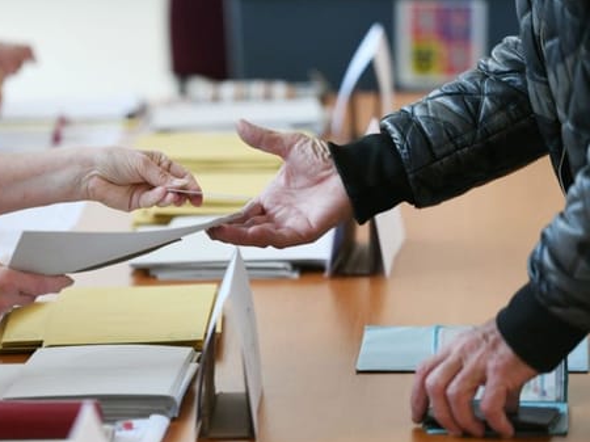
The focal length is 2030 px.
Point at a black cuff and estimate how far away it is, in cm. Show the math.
Pixel: (371, 175)
Edge pixels: (355, 140), (387, 209)
Size in pixels = sqrt((387 - 355)^2 + (209 - 140)^2) = 76 px
Physical size: about 8.1 cm
Depth = focal length * physical size / size in pixels = 2030 * 8.1 / 76 = 216.4 cm
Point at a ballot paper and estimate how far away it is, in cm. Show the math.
Pixel: (95, 247)
Edge pixels: (11, 260), (236, 215)
Size in pixels = sqrt((236 - 11)^2 + (260 - 215)^2) = 229 px
Physical size: about 23.6 cm
Depth = focal length * physical size / size in pixels = 2030 * 23.6 / 229 = 209.2 cm
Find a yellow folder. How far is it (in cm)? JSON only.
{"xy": [114, 318], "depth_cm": 221.9}
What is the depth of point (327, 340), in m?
2.206
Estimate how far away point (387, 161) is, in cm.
218.9
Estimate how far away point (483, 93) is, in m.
2.164
